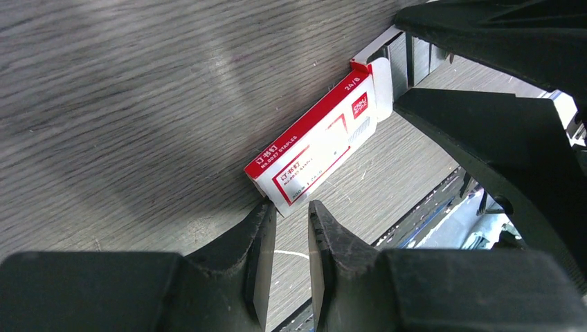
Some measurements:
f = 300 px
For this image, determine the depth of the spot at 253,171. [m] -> 0.123
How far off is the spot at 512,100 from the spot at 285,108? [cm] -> 11.6
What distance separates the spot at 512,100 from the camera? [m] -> 0.148
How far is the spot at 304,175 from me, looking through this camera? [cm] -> 13.5
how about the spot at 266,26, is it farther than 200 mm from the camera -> No
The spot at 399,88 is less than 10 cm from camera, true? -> No
